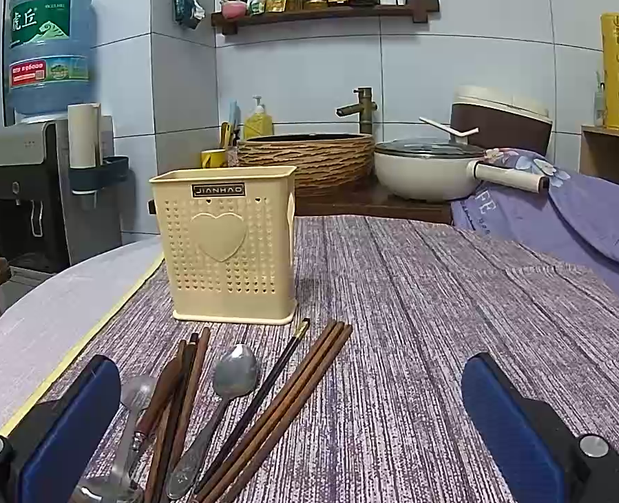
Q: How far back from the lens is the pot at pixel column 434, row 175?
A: 92.2 centimetres
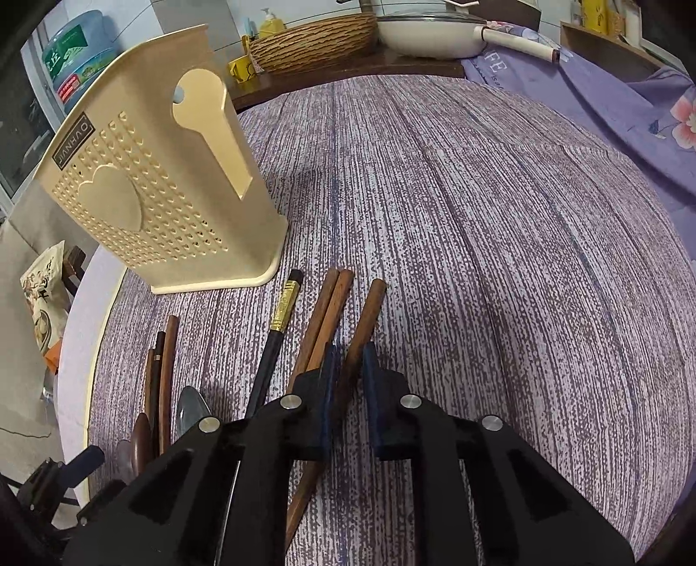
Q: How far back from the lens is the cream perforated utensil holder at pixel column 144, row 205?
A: 10.8 centimetres
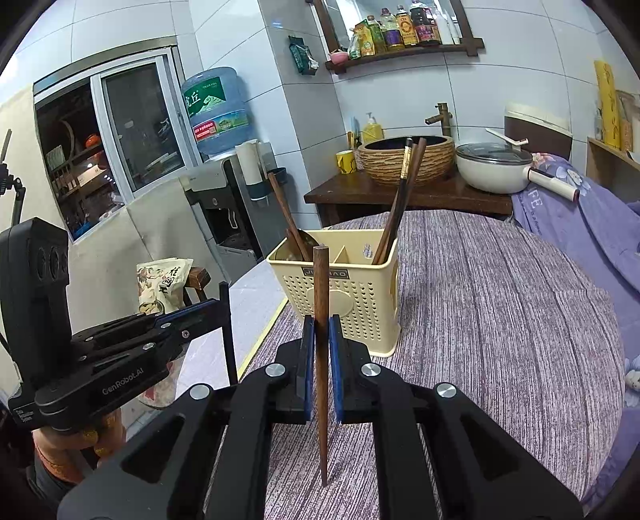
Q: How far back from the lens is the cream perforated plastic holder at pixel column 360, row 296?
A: 25.4 centimetres
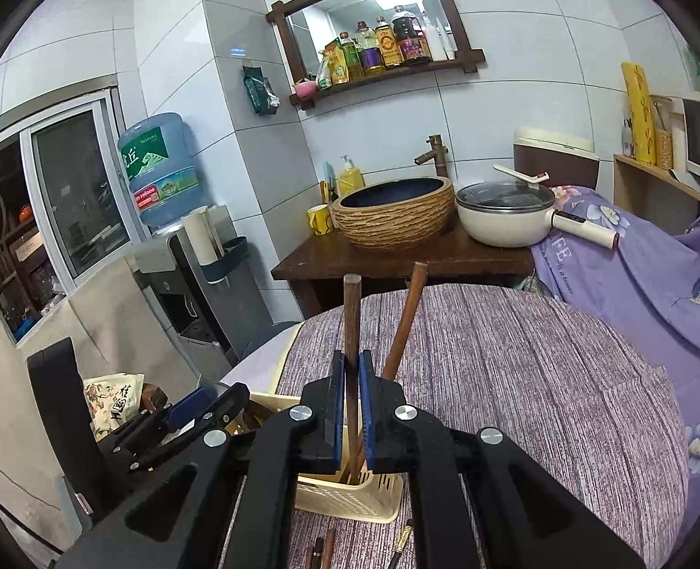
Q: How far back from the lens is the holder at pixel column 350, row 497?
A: 15.8 centimetres
